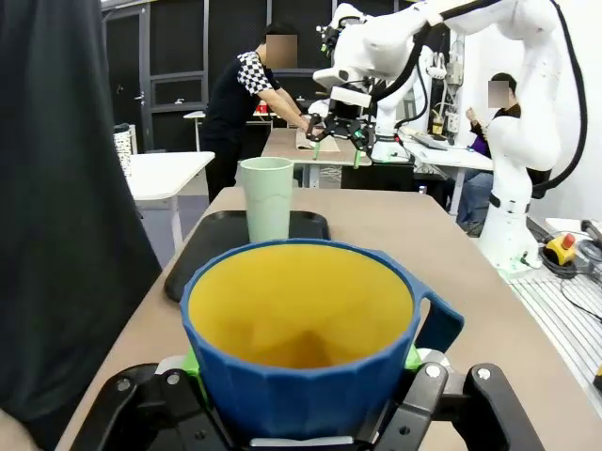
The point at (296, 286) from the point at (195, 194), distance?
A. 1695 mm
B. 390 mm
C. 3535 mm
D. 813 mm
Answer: C.
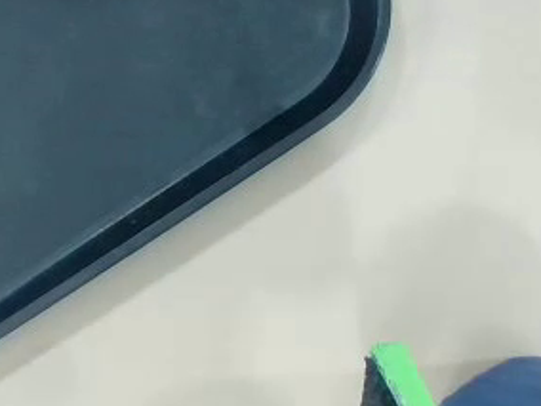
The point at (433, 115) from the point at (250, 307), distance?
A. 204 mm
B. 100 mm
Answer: B.
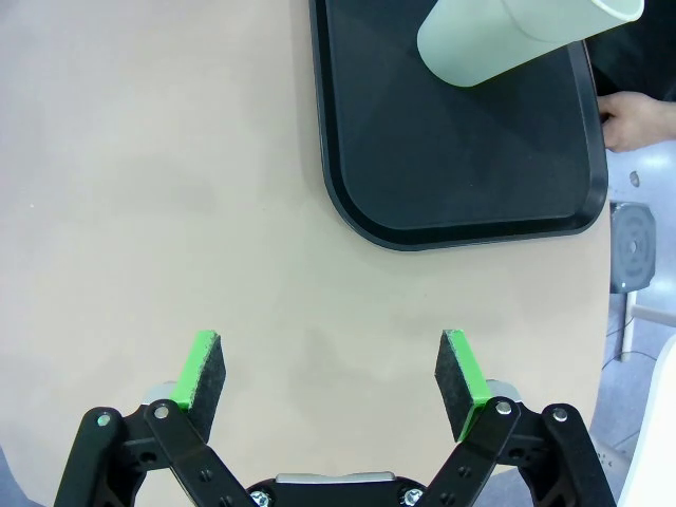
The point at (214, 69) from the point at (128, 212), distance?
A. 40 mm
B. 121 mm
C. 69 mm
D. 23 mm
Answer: B.
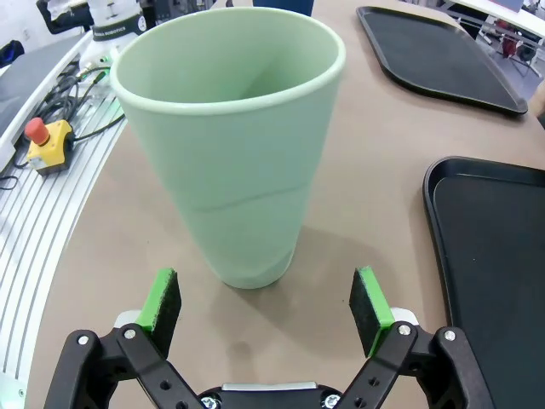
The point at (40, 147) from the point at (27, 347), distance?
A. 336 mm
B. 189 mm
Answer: A.
